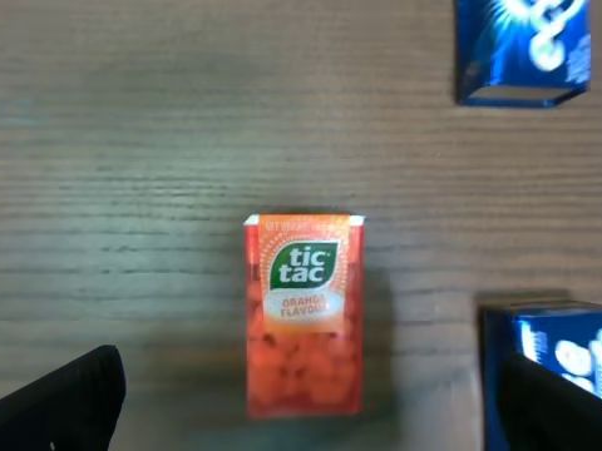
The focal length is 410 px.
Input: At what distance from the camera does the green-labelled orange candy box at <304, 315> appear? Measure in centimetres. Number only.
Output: 12.2
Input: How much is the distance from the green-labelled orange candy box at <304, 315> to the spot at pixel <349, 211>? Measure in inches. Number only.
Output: 1.7
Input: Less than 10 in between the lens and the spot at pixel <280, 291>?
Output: Yes.
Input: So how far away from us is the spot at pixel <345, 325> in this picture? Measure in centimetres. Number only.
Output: 12.4
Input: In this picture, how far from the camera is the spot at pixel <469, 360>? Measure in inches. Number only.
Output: 5.9
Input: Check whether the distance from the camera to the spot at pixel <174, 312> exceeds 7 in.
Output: No.
